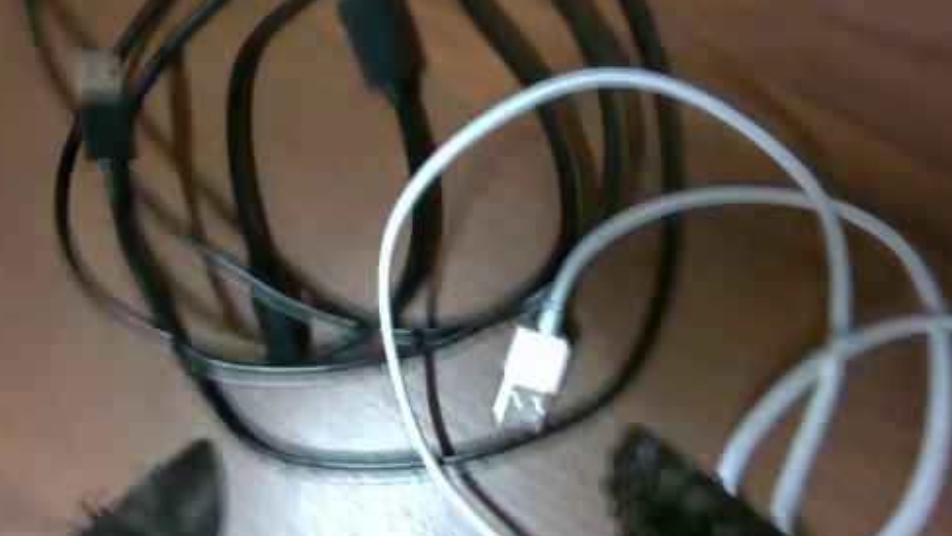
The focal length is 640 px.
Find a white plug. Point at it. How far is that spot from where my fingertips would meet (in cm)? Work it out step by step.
Where the fingertips would meet: at (403, 504), depth ≈ 9.5 cm
White plug: at (538, 355), depth ≈ 16.8 cm
Forward = object depth - fingertip depth = 16.8 - 9.5 = 7.3 cm
Right of the fingertips ≈ 3.6 cm
Down from the fingertips ≈ -1.3 cm
Total distance = √(forward² + right² + down²) = √(7.3² + 3.6² + (-1.3)²) = 8.2 cm
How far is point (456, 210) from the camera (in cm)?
18.0
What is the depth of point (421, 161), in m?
0.183
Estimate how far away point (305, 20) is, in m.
0.196
